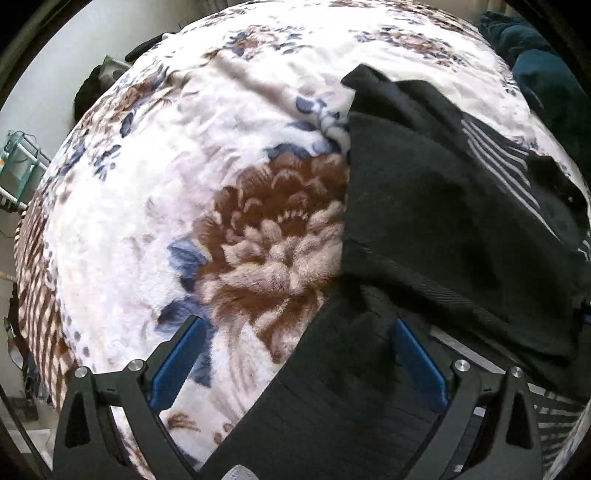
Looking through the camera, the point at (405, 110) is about 15 cm away.
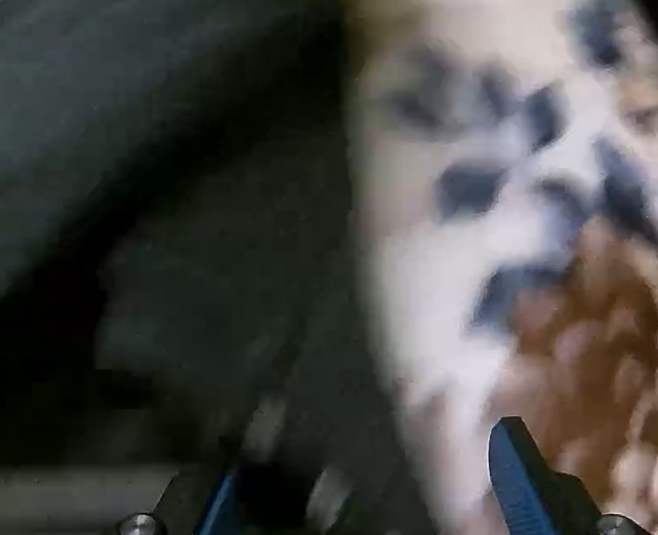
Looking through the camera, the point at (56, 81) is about 11 cm away.
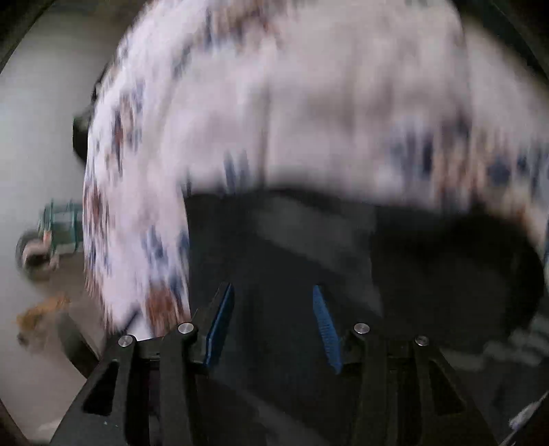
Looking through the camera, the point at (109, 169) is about 33 cm away.
